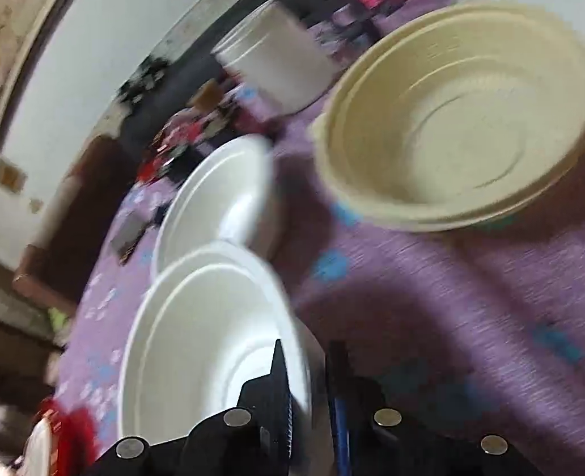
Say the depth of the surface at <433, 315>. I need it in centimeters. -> 13.4 centimeters
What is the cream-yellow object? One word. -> Bowl
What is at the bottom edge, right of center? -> It is part of the black gripper, with metal screws.
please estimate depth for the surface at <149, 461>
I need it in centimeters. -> 6.1 centimeters
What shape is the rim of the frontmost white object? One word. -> Round
